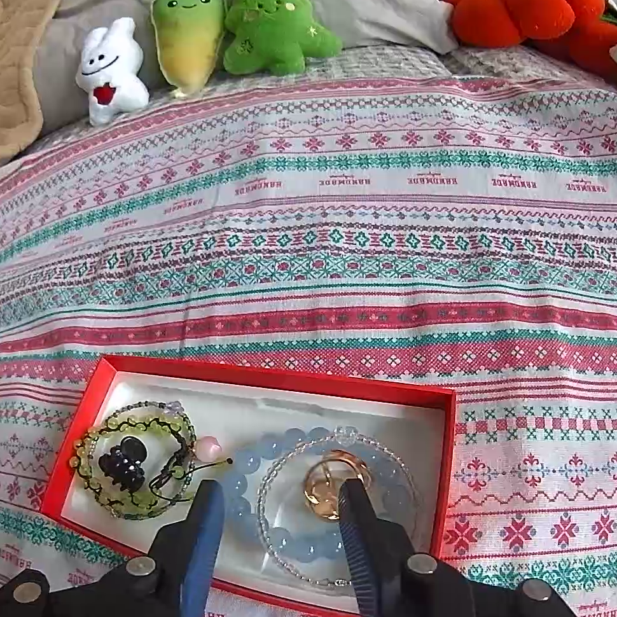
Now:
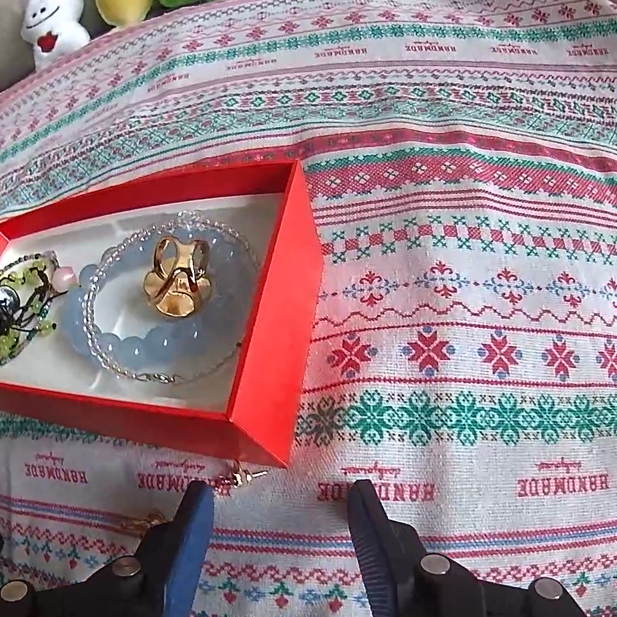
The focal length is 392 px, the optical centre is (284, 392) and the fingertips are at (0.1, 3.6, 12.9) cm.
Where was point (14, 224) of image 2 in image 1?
[127, 359]
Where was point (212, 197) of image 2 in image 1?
[364, 398]
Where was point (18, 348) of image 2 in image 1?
[159, 509]
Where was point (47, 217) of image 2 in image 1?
[169, 366]
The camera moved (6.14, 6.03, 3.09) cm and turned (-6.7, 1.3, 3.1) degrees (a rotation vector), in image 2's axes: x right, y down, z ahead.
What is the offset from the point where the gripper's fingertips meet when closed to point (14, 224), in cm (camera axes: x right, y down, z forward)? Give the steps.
Match in image 1: (127, 359)
Lens distortion: too large to triangulate
Depth ≈ 16.9 cm
Right of the camera ≈ -15.4 cm
Down from the camera ≈ -9.6 cm
From the fingertips = (right, down, depth) - fingertips = (-15.4, -9.6, 16.9) - (0.1, 3.6, 12.9) = (-15.5, -13.2, 4.0) cm
If I closed now, would that point be between the fingertips? no
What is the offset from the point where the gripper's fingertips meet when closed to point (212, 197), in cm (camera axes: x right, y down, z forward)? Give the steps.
Match in image 1: (364, 398)
Lens distortion: too large to triangulate
Depth ≈ 14.3 cm
Right of the camera ≈ -2.9 cm
Down from the camera ≈ -7.9 cm
From the fingertips = (right, down, depth) - fingertips = (-2.9, -7.9, 14.3) - (0.1, 3.6, 12.9) = (-3.0, -11.5, 1.4) cm
If I closed now, would that point be between the fingertips? no
